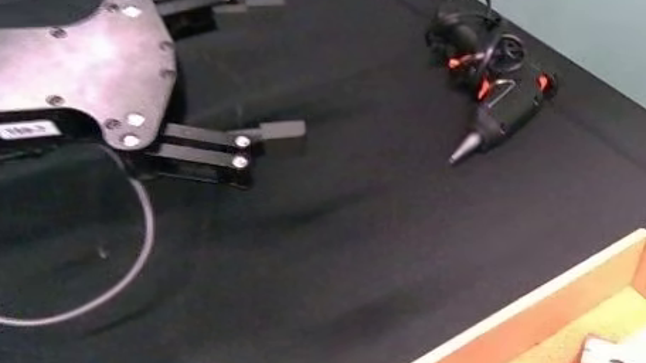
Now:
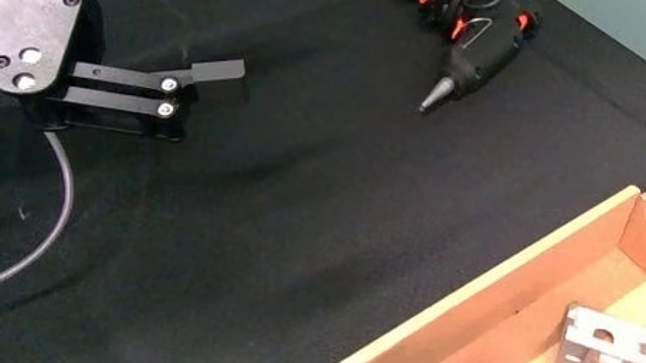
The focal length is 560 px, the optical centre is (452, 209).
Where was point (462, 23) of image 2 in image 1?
[488, 84]
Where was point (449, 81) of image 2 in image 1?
[476, 136]
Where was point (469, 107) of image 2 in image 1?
[495, 159]
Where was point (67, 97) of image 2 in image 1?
[160, 152]
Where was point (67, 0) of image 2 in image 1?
[164, 74]
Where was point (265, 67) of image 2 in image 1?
[313, 123]
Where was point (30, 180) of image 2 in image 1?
[107, 223]
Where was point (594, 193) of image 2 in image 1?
[609, 237]
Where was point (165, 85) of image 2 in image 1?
[239, 142]
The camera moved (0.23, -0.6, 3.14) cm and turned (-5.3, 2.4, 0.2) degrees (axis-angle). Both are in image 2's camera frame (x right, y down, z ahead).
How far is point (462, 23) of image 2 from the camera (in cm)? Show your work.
In image 1: (488, 84)
Lens distortion: small
With the camera's turn undone = (488, 84) rotated by (5.3, -2.4, -0.2) degrees = (465, 28)
Disparity in y = 28 - 23 = 5 px, too small to triangulate
Estimated depth ≈ 36.1 cm
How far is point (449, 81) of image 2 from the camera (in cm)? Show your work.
In image 1: (476, 136)
Lens distortion: small
With the camera's turn undone = (476, 136) rotated by (5.3, -2.4, -0.2) degrees = (452, 83)
Disparity in x = 452 - 449 = 3 px, too small to triangulate
Estimated depth ≈ 33.5 cm
